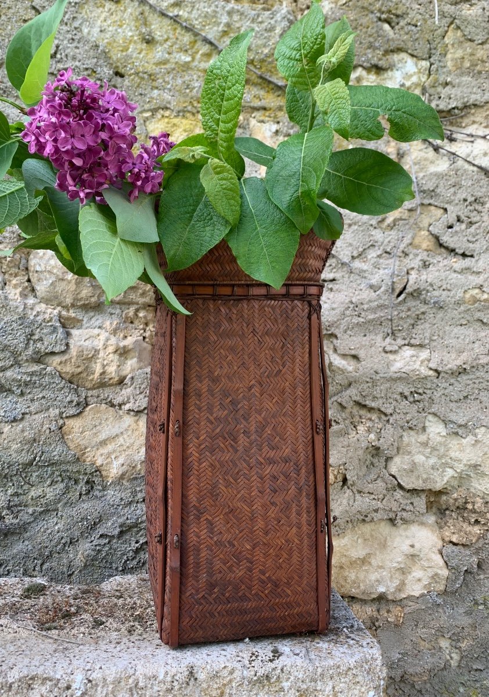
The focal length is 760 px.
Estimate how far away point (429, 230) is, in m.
0.847
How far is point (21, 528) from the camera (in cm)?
77.8
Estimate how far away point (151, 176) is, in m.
0.567
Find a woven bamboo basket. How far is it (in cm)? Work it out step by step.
Pixel: (240, 453)
Edge pixels: (226, 244), (234, 637)
Span in the image = √((234 − 226)² + (637 − 244)²) = 393 px
Physical span ≈ 31.0 cm
Depth = focal length × physical span / span in the image = 760 × 31.0 / 393 = 59.9 cm
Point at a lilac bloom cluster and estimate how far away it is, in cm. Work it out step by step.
Pixel: (93, 139)
Edge pixels: (41, 100), (158, 189)
Span in the image = √((158 − 41)² + (189 − 100)²) = 147 px
Physical span ≈ 10.5 cm
Depth = focal length × physical span / span in the image = 760 × 10.5 / 147 = 54.3 cm
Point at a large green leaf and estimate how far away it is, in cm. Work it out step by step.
Pixel: (224, 93)
Edge pixels: (219, 156), (236, 36)
Span in the image = √((236 − 219)² + (156 − 36)²) = 121 px
Physical span ≈ 9.0 cm
Depth = focal length × physical span / span in the image = 760 × 9.0 / 121 = 56.5 cm
